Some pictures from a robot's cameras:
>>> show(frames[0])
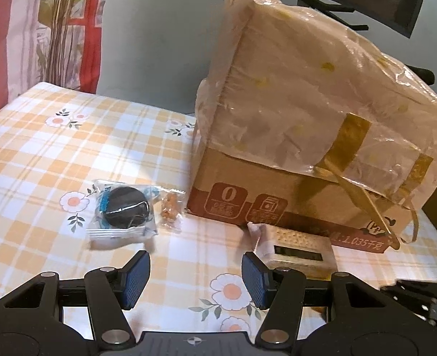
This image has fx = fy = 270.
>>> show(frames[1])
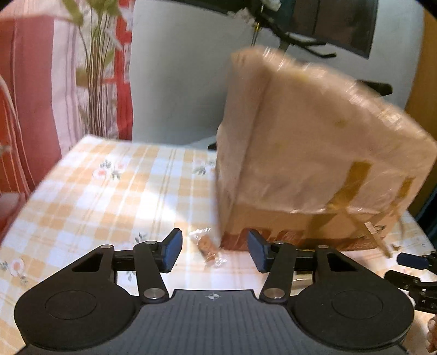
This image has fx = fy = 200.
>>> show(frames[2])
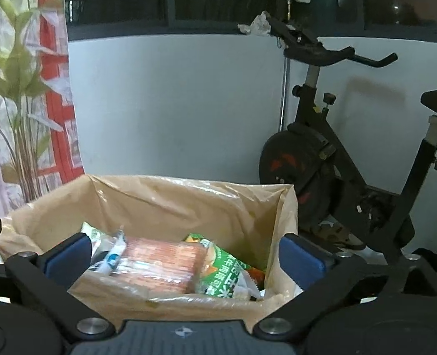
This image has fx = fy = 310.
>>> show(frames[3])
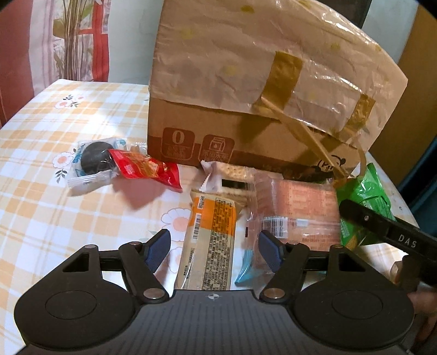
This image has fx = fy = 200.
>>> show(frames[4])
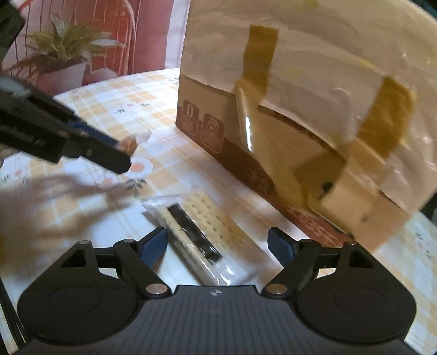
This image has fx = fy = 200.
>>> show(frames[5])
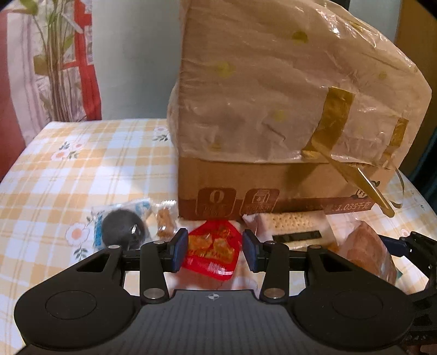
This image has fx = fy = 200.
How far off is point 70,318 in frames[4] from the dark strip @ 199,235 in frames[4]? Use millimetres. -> 112
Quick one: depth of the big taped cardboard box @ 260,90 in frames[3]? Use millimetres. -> 173
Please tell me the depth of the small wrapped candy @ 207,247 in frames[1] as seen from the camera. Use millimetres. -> 246
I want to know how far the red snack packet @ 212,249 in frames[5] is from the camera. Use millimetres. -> 169
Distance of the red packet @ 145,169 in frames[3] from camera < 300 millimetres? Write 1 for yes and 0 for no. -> 1
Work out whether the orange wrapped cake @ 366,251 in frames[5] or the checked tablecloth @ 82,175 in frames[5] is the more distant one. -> checked tablecloth
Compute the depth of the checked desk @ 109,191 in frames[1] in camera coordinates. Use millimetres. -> 298
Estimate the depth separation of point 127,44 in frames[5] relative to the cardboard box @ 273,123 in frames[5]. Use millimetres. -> 669
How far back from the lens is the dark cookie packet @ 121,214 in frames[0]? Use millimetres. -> 228
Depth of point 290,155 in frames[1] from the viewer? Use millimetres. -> 160
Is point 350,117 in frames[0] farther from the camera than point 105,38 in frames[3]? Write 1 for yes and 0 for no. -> 0
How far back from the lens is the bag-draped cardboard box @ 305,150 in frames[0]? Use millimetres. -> 229
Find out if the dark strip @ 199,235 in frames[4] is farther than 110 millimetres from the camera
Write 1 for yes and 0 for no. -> 1
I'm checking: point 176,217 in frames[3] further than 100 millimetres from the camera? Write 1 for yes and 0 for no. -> 1
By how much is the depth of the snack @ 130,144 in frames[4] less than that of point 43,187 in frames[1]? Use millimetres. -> 112
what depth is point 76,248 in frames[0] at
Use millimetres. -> 207
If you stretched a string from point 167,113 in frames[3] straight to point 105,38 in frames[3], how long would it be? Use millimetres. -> 648
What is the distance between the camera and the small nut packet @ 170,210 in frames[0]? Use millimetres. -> 274
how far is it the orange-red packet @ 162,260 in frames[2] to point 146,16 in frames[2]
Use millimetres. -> 1320
